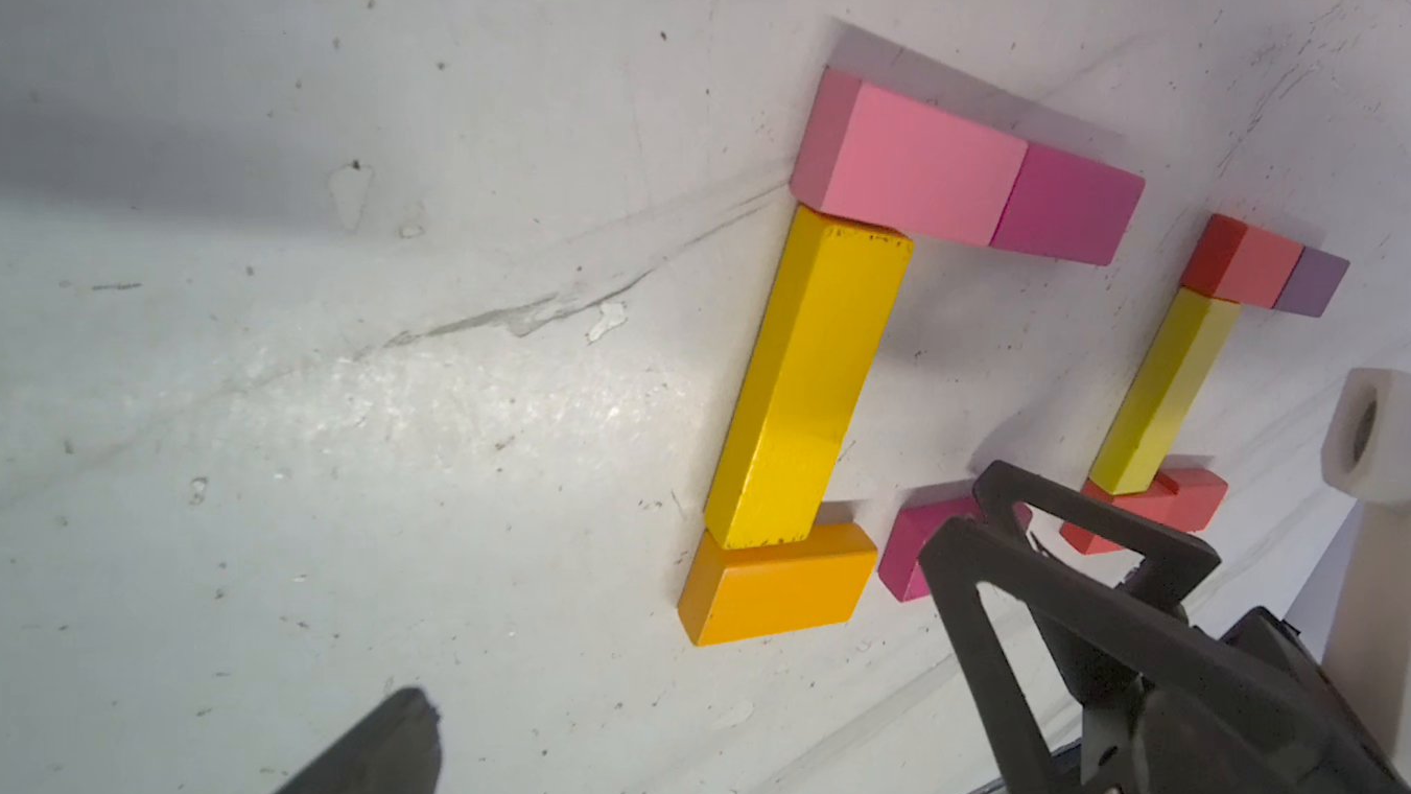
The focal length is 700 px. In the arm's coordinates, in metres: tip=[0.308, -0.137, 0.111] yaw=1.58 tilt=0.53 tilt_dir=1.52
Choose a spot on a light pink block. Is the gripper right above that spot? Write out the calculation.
Light pink block: at (907, 167)
Where the gripper would land: (591, 383)
Gap right in the picture: about 0.077 m
Gap up in the picture: about 0.040 m
Picture right, in the arm's axes = (cos(yaw), sin(yaw)) = (cos(1.58), sin(1.58)) = (-0.009, 1.000)
Picture up, in the arm's axes = (-sin(yaw), cos(yaw)) = (-1.000, -0.009)
Move = gap right * picture right + gap up * picture up = 0.077 * (-0.009, 1.000) + 0.040 * (-1.000, -0.009) = (-0.041, 0.077) m
Goal = tip + move = (0.308, -0.137) + (-0.041, 0.077) = (0.267, -0.060) m
Length of the move = sqrt((-0.041)^2 + 0.077^2) = 0.087 m
Lined up (within 0.02 m)? 0.087 >= 0.02, so no
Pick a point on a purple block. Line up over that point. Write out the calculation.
Purple block: at (1074, 197)
Where the gripper would land: (591, 383)
Gap right in the picture: about 0.141 m
Gap up in the picture: about 0.023 m
Picture right, in the arm's axes = (cos(yaw), sin(yaw)) = (cos(1.58), sin(1.58)) = (-0.009, 1.000)
Picture up, in the arm's axes = (-sin(yaw), cos(yaw)) = (-1.000, -0.009)
Move = gap right * picture right + gap up * picture up = 0.141 * (-0.009, 1.000) + 0.023 * (-1.000, -0.009) = (-0.024, 0.141) m
Goal = tip + move = (0.308, -0.137) + (-0.024, 0.141) = (0.284, 0.004) m
Length of the move = sqrt((-0.024)^2 + 0.141^2) = 0.143 m
Lined up already (within 0.02 m)? 0.143 >= 0.02, so no
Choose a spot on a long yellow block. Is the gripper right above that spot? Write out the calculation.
Long yellow block: at (844, 263)
Where the gripper would land: (591, 383)
Gap right in the picture: about 0.060 m
Gap up in the picture: about 0.020 m
Picture right, in the arm's axes = (cos(yaw), sin(yaw)) = (cos(1.58), sin(1.58)) = (-0.009, 1.000)
Picture up, in the arm's axes = (-sin(yaw), cos(yaw)) = (-1.000, -0.009)
Move = gap right * picture right + gap up * picture up = 0.060 * (-0.009, 1.000) + 0.020 * (-1.000, -0.009) = (-0.021, 0.060) m
Goal = tip + move = (0.308, -0.137) + (-0.021, 0.060) = (0.287, -0.077) m
Length of the move = sqrt((-0.021)^2 + 0.060^2) = 0.064 m
Lined up (within 0.02 m)? 0.064 >= 0.02, so no
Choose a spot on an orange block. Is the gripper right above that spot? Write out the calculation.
Orange block: at (774, 589)
Where the gripper would land: (591, 383)
Gap right in the picture: about 0.040 m
Gap up in the picture: about -0.075 m
Picture right, in the arm's axes = (cos(yaw), sin(yaw)) = (cos(1.58), sin(1.58)) = (-0.009, 1.000)
Picture up, in the arm's axes = (-sin(yaw), cos(yaw)) = (-1.000, -0.009)
Move = gap right * picture right + gap up * picture up = 0.040 * (-0.009, 1.000) + (-0.075) * (-1.000, -0.009) = (0.075, 0.041) m
Goal = tip + move = (0.308, -0.137) + (0.075, 0.041) = (0.383, -0.096) m
Length of the move = sqrt(0.075^2 + 0.041^2) = 0.085 m
Lined up (within 0.02 m)? 0.085 >= 0.02, so no
